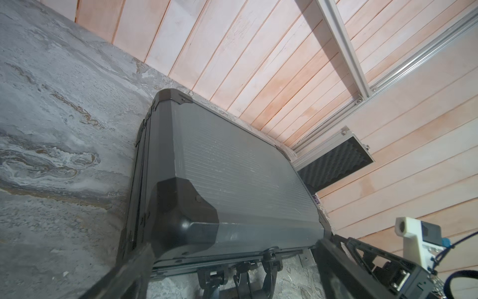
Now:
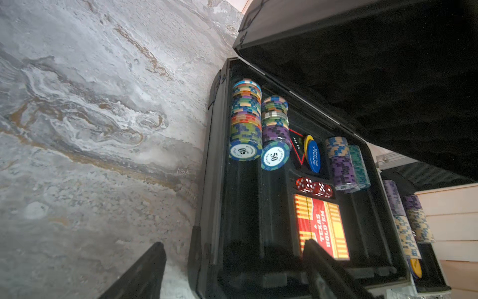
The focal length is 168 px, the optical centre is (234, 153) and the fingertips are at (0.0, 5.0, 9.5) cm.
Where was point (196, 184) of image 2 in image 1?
[125, 202]
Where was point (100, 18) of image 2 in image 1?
[38, 87]
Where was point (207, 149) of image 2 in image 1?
[133, 175]
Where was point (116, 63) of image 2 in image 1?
[53, 119]
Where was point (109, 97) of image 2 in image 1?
[45, 144]
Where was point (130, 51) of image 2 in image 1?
[65, 109]
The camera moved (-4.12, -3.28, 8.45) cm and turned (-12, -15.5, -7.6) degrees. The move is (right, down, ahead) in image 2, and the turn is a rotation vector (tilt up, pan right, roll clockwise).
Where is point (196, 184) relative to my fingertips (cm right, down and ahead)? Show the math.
Same point in image 1: (125, 202)
Lens distortion: small
With the camera's turn undone = (125, 202) rotated by (12, 15.5, 7.6) degrees = (181, 152)
Disparity in y = 152 - 184 = -32 px
Pixels from centre = 152 - 153 = -1 px
Depth = (focal length * move down - pixels from centre * move ahead) / disparity = (168 * (-3.28) - (-1) * 8.45) / (-32) = (-551.04 - (-8.45)) / (-32) = -542.59 / (-32) = 17.0 cm
Right of the camera: about -3.8 cm
Down from the camera: about 2.9 cm
Offset = (right, down, depth) - fingertips = (-3.8, 2.9, 17.0) - (0.0, 5.0, 9.5) = (-3.8, -2.1, 7.5) cm
Between the fingers? no
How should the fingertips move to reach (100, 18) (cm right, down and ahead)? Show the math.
Same point in image 1: (38, 87)
Lens distortion: small, but non-square pixels can throw off triangulation
Depth: about 16.9 cm
Right of the camera: about -13.5 cm
Down from the camera: about -12.7 cm
Offset = (right, down, depth) - fingertips = (-13.5, -12.7, 16.9) - (0.0, 5.0, 9.5) = (-13.5, -17.7, 7.4) cm
Between the fingers? no
